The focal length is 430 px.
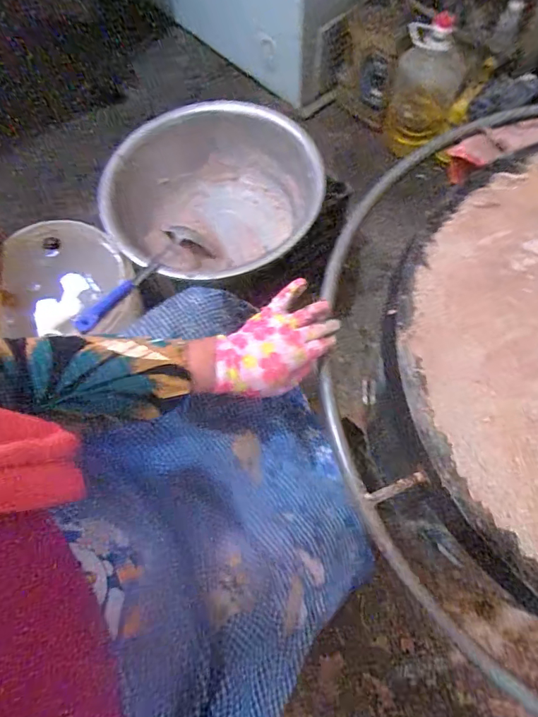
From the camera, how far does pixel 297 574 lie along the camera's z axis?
0.501m

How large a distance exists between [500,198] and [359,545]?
0.472 m

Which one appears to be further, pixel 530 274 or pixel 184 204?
pixel 184 204

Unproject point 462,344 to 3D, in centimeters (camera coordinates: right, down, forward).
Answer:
(21.9, -1.6, 48.6)

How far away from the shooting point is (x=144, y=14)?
1275mm

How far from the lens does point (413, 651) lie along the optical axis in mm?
458

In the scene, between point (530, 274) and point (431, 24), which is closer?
point (530, 274)

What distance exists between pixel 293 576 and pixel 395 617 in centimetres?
12.3

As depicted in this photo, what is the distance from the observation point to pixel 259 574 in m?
0.486

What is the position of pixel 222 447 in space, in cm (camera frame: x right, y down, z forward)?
(-6.0, 11.4, 55.2)

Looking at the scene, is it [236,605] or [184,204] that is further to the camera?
[184,204]

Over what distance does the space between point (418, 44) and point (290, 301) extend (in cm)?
94.9

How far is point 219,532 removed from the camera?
492mm

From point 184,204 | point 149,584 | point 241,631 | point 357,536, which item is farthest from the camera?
point 184,204

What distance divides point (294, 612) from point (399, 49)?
1246mm

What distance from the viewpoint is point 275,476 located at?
1.888 ft

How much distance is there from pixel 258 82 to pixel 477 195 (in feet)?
3.562

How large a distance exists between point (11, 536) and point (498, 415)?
1.496 feet

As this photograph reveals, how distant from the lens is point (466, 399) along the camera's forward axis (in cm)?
46.4

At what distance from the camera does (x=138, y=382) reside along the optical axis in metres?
0.410

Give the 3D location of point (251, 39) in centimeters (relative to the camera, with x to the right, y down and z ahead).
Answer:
(-5.2, -95.2, 128.1)

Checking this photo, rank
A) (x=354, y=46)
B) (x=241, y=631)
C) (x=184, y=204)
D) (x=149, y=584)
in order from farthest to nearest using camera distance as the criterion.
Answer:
(x=354, y=46) → (x=184, y=204) → (x=241, y=631) → (x=149, y=584)

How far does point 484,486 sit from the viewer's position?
0.432 meters
